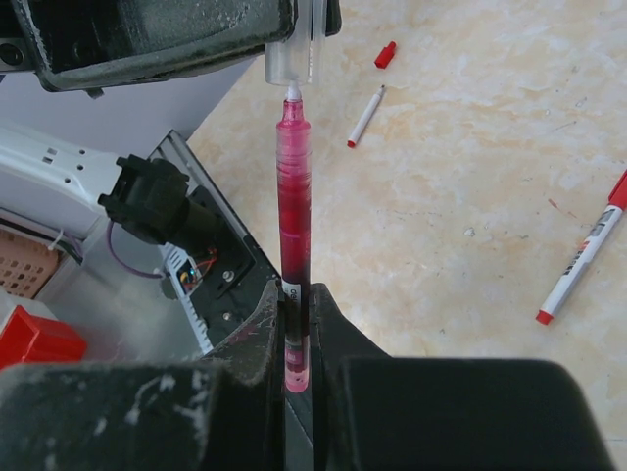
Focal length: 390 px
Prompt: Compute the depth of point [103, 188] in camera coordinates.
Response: ~40.0cm

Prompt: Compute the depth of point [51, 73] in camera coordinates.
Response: ~11.2cm

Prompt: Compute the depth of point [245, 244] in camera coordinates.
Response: ~49.2cm

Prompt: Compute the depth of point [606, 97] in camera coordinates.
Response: ~31.8cm

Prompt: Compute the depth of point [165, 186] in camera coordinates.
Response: ~42.6cm

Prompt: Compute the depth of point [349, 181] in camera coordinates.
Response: ~44.0cm

